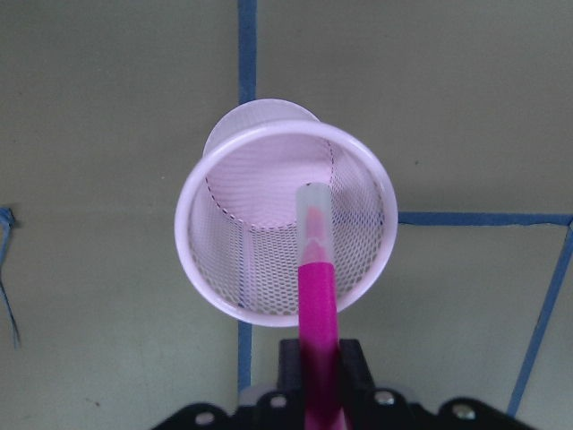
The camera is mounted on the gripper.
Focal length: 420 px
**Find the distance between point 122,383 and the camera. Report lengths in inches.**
12.0 inches

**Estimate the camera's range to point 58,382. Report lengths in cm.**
29.9 centimeters

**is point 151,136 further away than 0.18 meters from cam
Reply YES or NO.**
YES

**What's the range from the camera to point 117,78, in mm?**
227 millimeters

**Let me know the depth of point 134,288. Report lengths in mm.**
277 millimeters

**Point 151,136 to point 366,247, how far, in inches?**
5.5 inches

